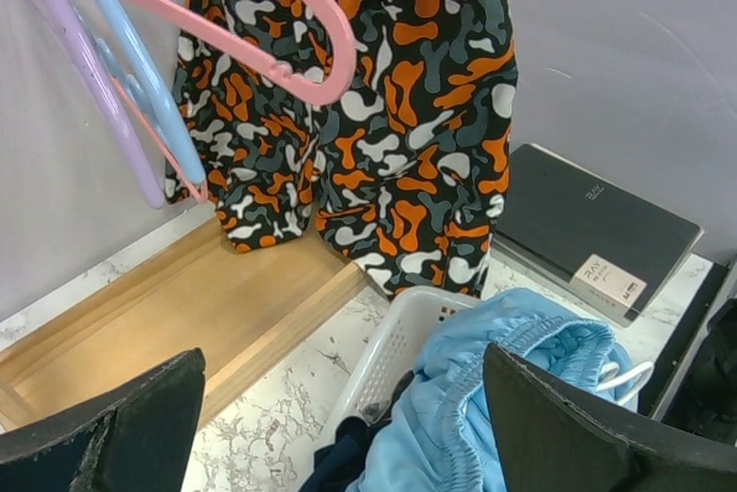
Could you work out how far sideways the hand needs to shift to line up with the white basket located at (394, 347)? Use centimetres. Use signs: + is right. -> +5.5
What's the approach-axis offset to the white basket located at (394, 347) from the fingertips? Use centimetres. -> 22.8
